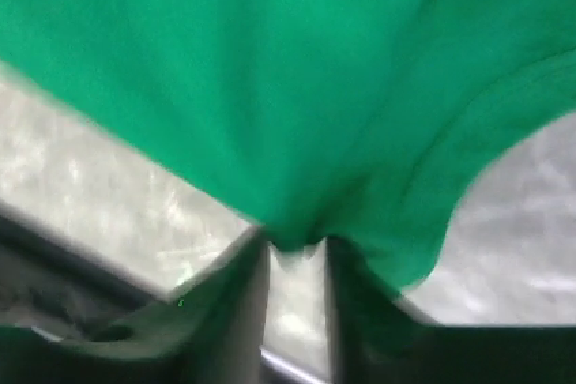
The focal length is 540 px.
gap fingertips the green cloth located at <323, 27>	6 centimeters
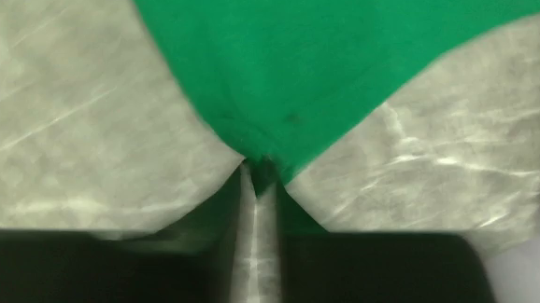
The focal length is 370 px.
gap fingertips the green cloth located at <291, 12>	9 centimeters
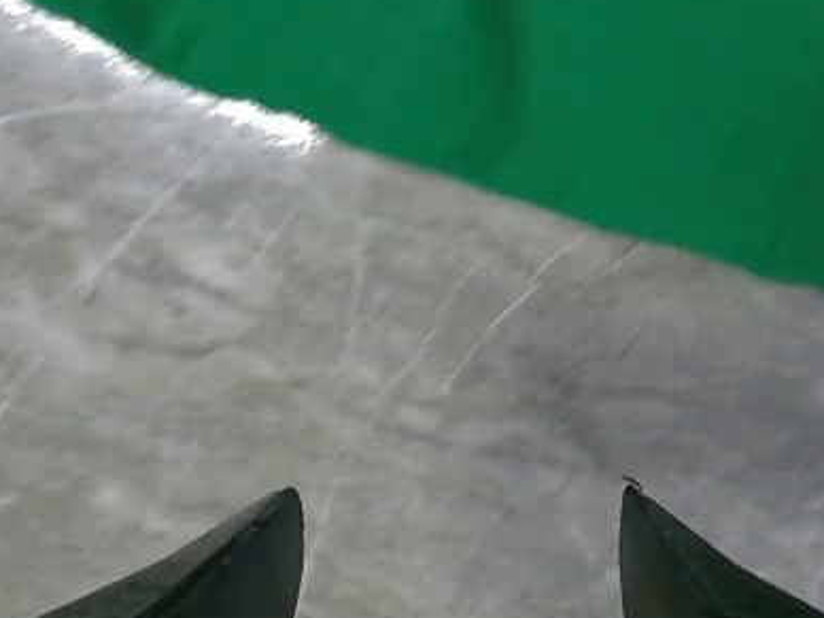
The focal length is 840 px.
gap fingertips the green cloth located at <712, 77>	9 centimeters
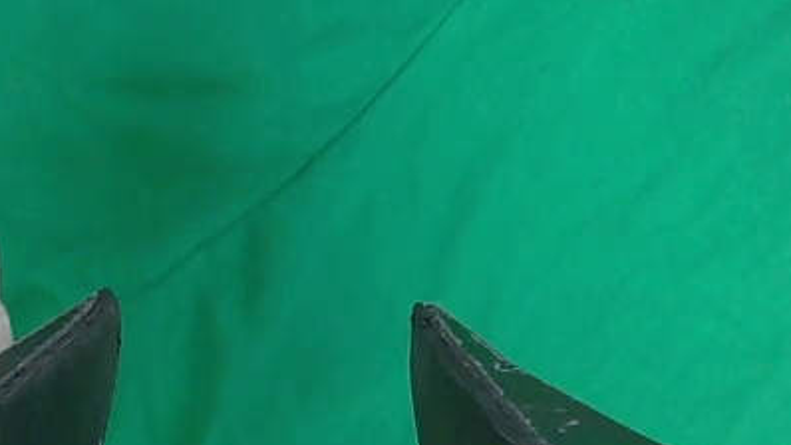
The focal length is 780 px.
gap fingertips the green cloth located at <293, 102>	12 centimeters
